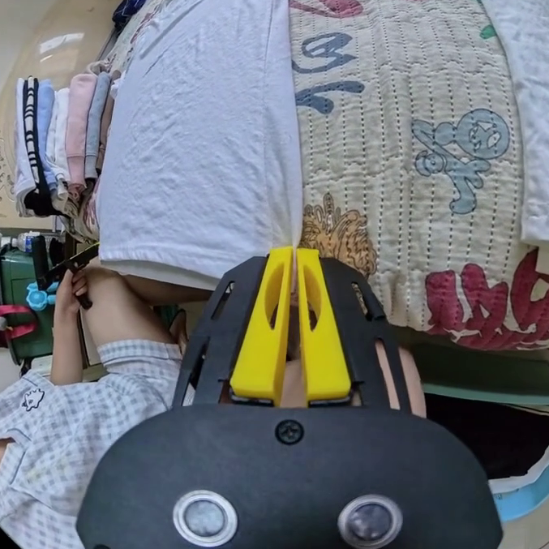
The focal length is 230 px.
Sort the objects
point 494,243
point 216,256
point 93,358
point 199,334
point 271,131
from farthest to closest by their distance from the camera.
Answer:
point 93,358, point 216,256, point 271,131, point 494,243, point 199,334

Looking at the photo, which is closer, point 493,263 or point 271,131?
point 493,263

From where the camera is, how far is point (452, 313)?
128mm

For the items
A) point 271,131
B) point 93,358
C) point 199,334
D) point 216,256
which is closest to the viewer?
point 199,334

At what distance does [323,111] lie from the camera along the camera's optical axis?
0.483ft

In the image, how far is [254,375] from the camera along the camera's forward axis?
0.216 feet

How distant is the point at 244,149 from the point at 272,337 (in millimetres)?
170

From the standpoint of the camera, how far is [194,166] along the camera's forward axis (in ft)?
0.724

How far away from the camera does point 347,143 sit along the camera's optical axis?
14.1 cm

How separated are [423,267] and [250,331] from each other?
0.121 metres

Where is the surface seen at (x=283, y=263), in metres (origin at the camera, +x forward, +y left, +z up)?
(0.109, -0.004, 0.005)

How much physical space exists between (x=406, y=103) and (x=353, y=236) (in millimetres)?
103

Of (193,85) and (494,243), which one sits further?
(193,85)

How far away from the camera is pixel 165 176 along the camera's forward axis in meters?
0.252

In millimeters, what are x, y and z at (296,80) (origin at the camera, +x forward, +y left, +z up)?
(155, -17, 167)

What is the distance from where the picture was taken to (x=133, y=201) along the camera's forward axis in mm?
310

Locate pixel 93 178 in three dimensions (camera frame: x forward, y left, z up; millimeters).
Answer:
(528, 548, 272)

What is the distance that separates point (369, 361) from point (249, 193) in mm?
161

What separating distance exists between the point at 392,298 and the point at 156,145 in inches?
13.38

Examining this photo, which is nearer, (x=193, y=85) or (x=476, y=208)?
(x=476, y=208)

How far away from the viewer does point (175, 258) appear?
0.792 feet

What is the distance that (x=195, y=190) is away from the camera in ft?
0.721

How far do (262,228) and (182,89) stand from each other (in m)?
0.250
